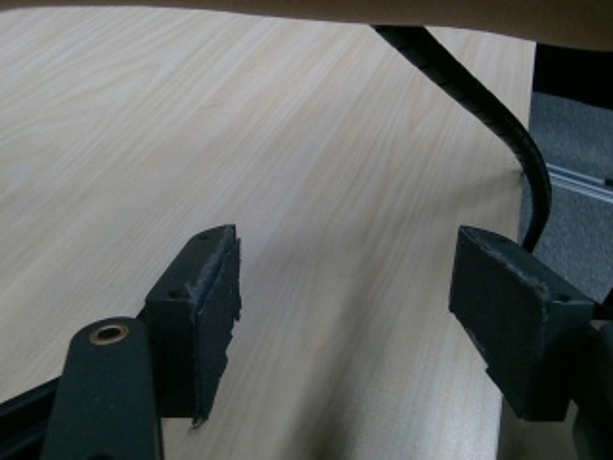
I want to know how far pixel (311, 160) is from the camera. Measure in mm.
221 millimetres
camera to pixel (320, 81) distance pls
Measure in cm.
27.0 centimetres
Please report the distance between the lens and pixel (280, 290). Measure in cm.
16.9 centimetres
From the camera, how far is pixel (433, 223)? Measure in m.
0.197 metres
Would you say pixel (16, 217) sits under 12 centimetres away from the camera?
no
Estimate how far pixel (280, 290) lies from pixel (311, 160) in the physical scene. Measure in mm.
82 millimetres
